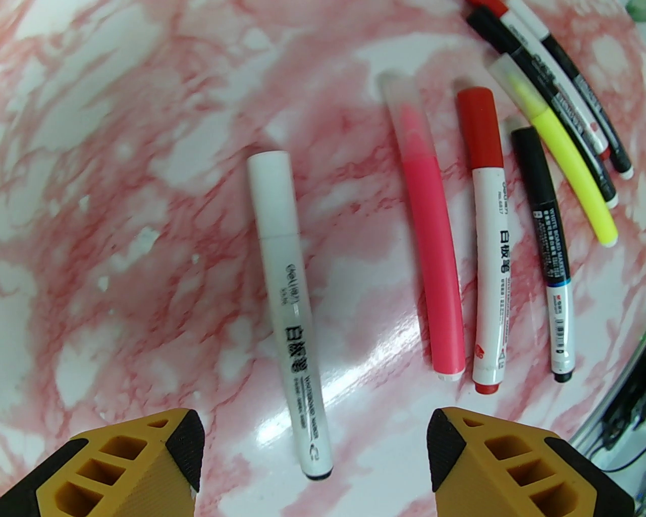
Told to pick the object farther right in the photo, which should the robot choose: the pink pen located at (422, 173) or the cap located at (270, 169)?
The pink pen.
After releasing the cap located at (270, 169), which way in the camera image should the wrist move to get to the pink pen located at (422, 173), right or left?
Right.
